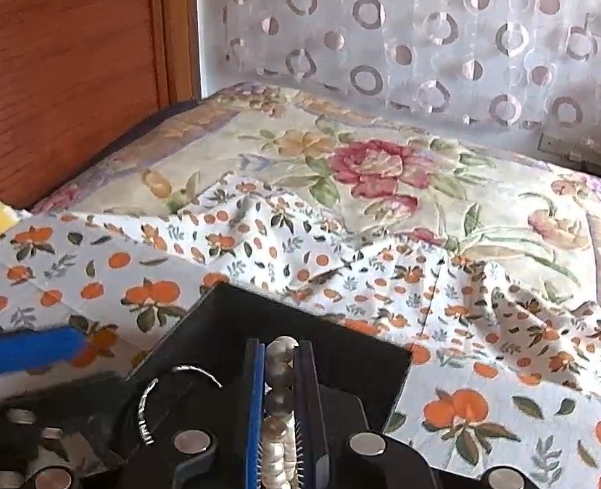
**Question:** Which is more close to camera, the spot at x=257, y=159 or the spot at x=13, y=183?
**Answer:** the spot at x=13, y=183

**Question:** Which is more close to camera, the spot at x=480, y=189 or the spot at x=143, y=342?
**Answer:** the spot at x=143, y=342

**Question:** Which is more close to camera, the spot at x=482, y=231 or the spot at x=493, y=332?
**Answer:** the spot at x=493, y=332

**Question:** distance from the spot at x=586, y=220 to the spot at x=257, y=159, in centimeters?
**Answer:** roughly 83.9 centimeters

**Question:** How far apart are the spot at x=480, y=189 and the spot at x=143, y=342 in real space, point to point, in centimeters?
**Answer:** roughly 92.9 centimeters

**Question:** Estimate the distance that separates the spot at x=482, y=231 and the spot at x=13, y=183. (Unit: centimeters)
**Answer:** roughly 104.0 centimeters

